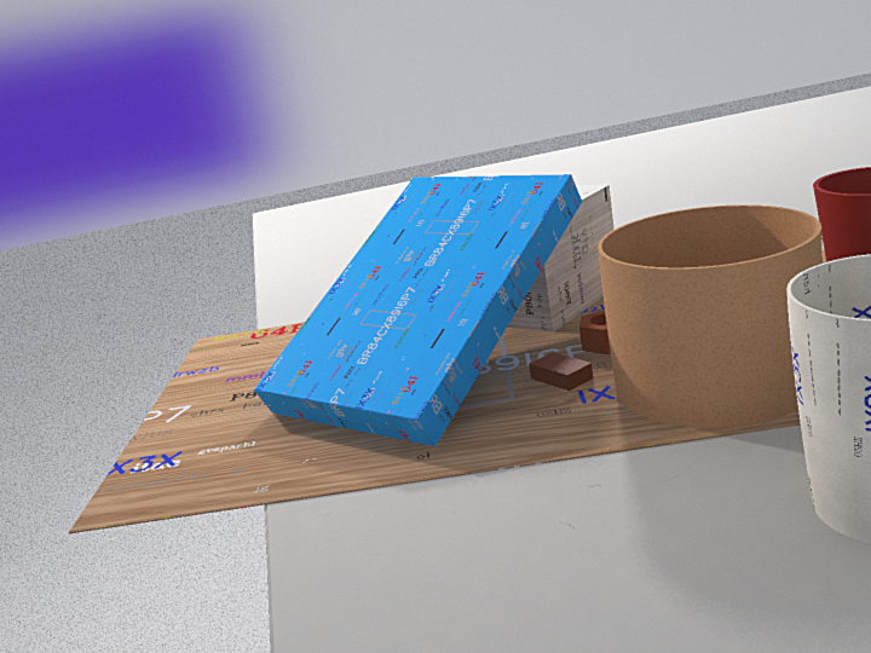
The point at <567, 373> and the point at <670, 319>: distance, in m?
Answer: ~0.10 metres
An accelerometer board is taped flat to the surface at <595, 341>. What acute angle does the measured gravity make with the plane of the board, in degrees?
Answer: ~0 deg
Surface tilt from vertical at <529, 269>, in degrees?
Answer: ~0 deg
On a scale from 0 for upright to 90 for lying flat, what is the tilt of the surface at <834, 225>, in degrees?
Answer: ~7 deg
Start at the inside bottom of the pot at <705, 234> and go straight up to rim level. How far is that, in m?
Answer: ~0.08 metres
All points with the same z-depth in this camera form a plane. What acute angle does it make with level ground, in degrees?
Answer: ~70 deg
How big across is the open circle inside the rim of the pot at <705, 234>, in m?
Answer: ~0.11 metres
